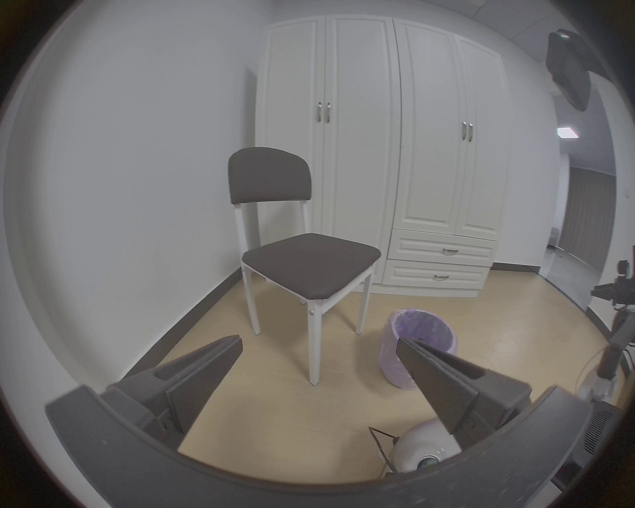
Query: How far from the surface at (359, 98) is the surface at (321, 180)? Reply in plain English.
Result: roughly 487 millimeters
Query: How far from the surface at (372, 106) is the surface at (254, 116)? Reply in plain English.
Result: roughly 913 millimeters
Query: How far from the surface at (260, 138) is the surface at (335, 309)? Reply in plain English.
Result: roughly 1071 millimeters
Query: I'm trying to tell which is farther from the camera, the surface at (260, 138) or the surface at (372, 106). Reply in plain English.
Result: Looks like the surface at (260, 138).
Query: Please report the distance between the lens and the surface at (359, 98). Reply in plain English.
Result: 673 millimeters, roughly.
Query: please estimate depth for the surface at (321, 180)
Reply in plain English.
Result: I'd say 877 millimeters.
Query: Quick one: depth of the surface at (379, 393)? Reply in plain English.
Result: Looks like 500 millimeters.
